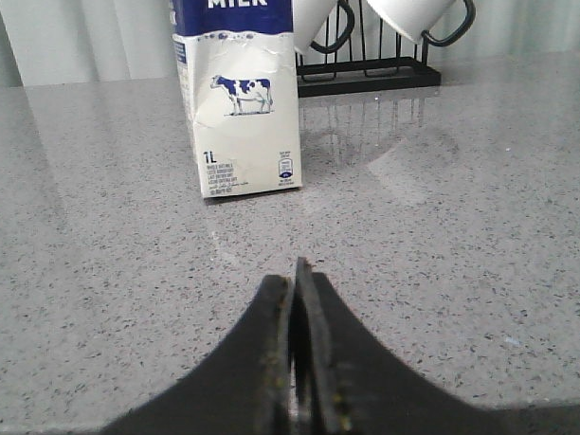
[request] Could you figure out which of the spot at pixel <2, 27> and the spot at pixel <243, 69> is farther away?
[reply] The spot at pixel <2, 27>.
[request] Could you figure out which of the spot at pixel <441, 167> and the spot at pixel <341, 342> is farther away?
[reply] The spot at pixel <441, 167>.
[request] Could you figure out which of the spot at pixel <238, 299> and the spot at pixel <95, 147> is farther away?
[reply] The spot at pixel <95, 147>.
[request] 23 in — is the spot at pixel <424, 283> closer than that to the camera? (yes/no)
[reply] Yes.
